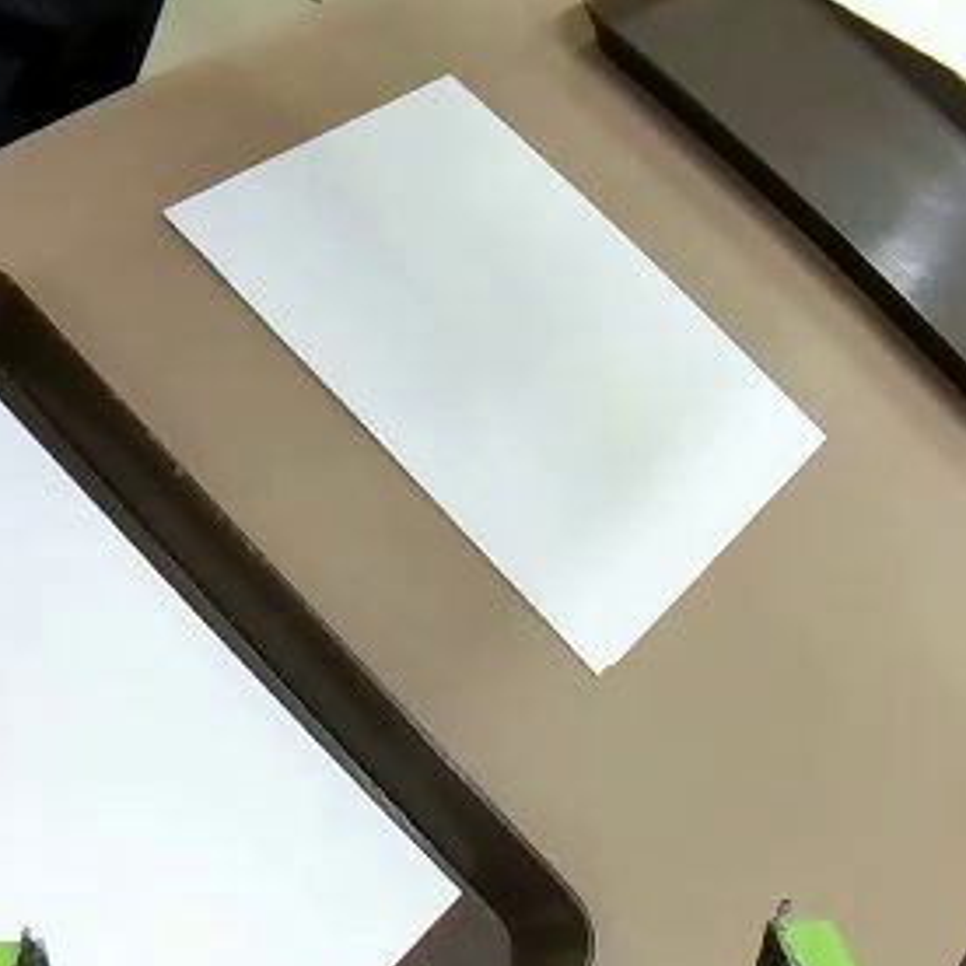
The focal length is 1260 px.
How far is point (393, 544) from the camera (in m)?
0.541
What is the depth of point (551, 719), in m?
0.527
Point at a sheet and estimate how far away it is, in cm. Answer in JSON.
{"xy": [505, 344], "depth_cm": 61.0}
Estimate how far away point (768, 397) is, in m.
0.655
